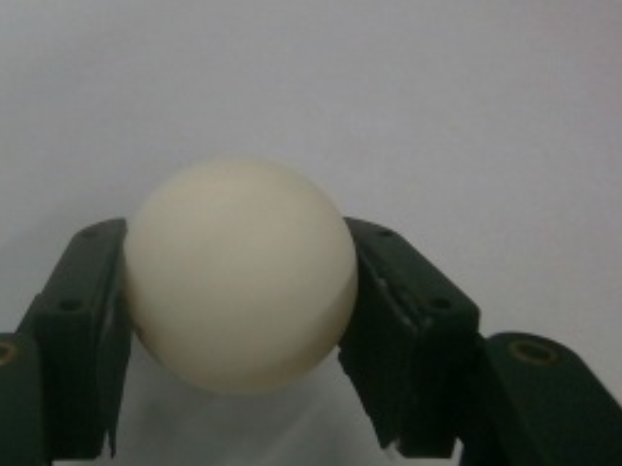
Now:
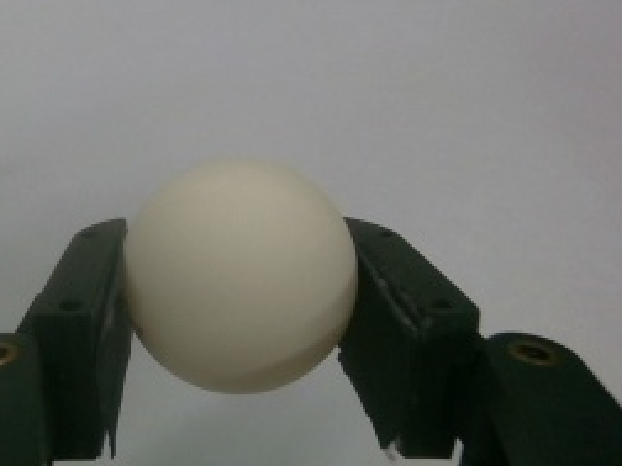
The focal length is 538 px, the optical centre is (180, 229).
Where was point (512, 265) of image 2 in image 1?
[453, 204]
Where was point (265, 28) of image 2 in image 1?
out of view
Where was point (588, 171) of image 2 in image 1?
[566, 29]
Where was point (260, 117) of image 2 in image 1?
[18, 6]
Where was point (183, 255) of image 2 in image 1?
moved
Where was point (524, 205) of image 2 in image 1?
[469, 98]
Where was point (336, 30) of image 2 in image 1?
out of view
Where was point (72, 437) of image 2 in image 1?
on the gripper
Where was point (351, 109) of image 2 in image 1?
out of view
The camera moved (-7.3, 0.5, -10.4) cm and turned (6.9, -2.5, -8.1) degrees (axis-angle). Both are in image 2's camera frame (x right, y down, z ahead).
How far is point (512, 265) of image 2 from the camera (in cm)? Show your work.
In image 1: (453, 204)
Lens distortion: small
Corrected for the turn = (453, 204) rotated by (-6.9, 2.5, 8.1) degrees = (481, 310)
Parallax in y = 310 − 265 = 45 px
Pixels from centre = 310 − 229 = 81 px
Depth = (focal length × move down − pixels from centre × move ahead) ÷ parallax = (538 × 0.5 − 81 × (-10.4)) ÷ 45 = (269 − (-842.4)) ÷ 45 = 1111.4 ÷ 45 = 24.7 cm
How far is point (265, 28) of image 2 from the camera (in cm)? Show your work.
In image 1: out of view, so can't triangulate
Depth ≈ 31.0 cm
